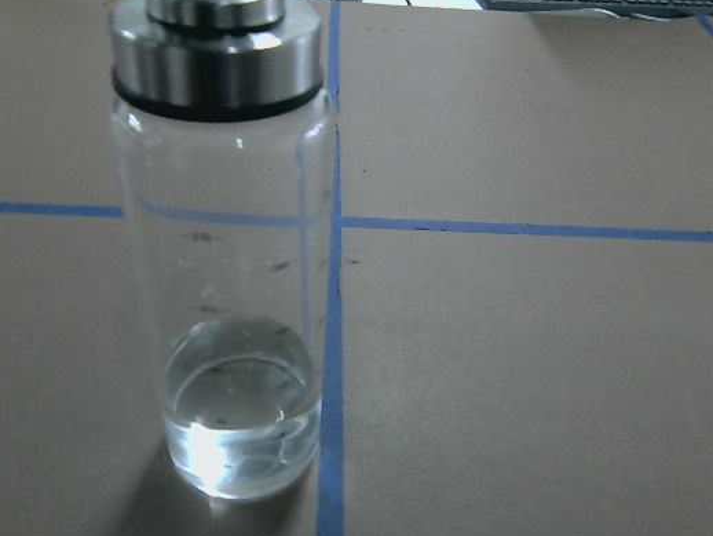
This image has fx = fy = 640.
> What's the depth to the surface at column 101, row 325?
About 29.5 centimeters.
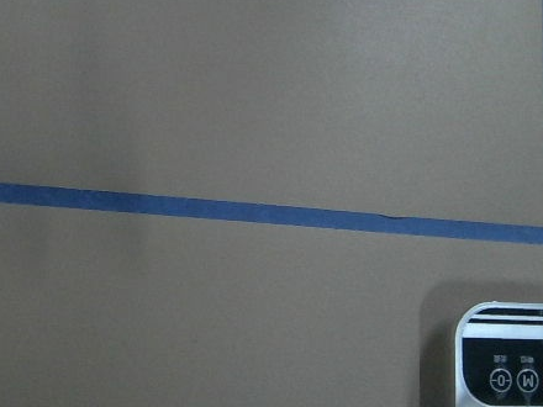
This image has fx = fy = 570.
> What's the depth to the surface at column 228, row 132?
About 30.6 centimeters.
